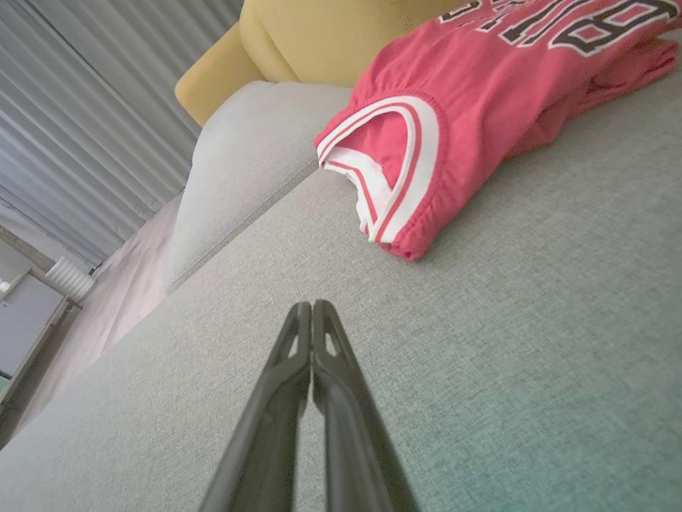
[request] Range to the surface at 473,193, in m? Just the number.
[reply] 0.207
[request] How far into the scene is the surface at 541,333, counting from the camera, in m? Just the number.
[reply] 0.148
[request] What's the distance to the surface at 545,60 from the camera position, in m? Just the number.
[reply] 0.205
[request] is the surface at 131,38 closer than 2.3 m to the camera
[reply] No
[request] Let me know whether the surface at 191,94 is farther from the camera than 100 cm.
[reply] Yes
